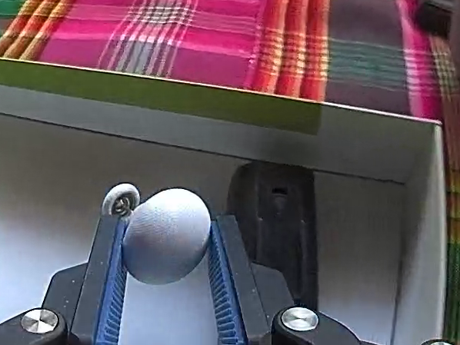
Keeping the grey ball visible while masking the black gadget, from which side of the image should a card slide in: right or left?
right
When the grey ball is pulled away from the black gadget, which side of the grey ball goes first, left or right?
left
